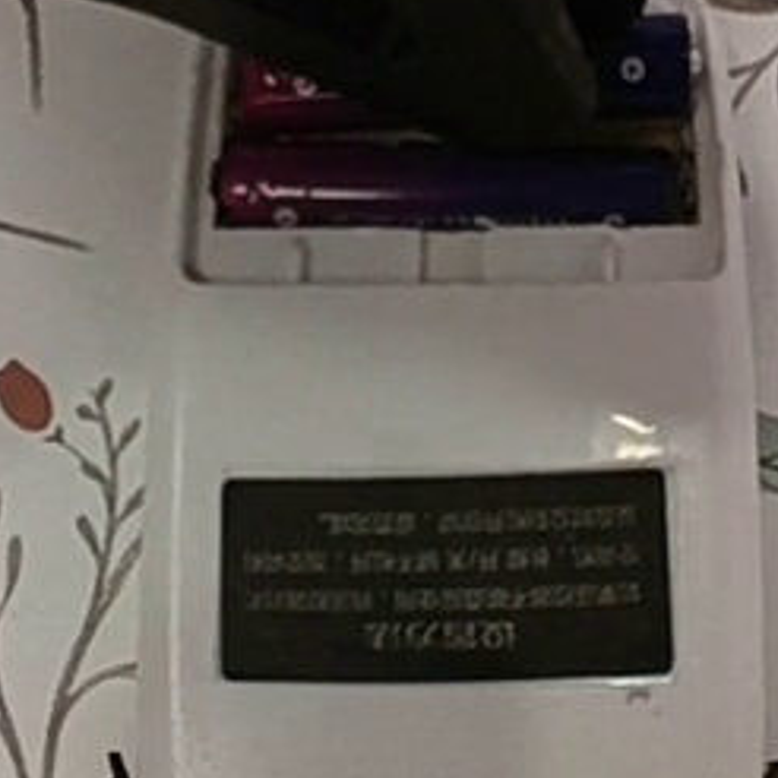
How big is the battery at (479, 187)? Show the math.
Physical size ≈ 4.3 cm
Edge pixels: (216, 183), (687, 191)
Size in the image = sqrt((687 - 216)^2 + (191 - 183)^2) = 471 px
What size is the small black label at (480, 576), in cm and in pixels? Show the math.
Physical size ≈ 3.6 cm
Edge pixels: (223, 585), (666, 571)
Size in the image = sqrt((666 - 223)^2 + (585 - 571)^2) = 443 px
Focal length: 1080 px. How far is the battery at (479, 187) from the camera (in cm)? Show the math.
Depth = focal length * physical size / size in the image = 1080 * 4.3 / 471 = 9.9 cm
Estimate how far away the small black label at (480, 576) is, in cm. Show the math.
Depth = focal length * physical size / size in the image = 1080 * 3.6 / 443 = 8.8 cm
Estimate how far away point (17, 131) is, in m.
0.12
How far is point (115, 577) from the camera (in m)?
0.10
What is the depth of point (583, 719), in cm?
8.1
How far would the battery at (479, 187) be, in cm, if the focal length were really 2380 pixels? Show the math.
Depth = focal length * physical size / size in the image = 2380 * 4.3 / 471 = 21.7 cm
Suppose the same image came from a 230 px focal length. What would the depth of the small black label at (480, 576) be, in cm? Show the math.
Depth = focal length * physical size / size in the image = 230 * 3.6 / 443 = 1.9 cm
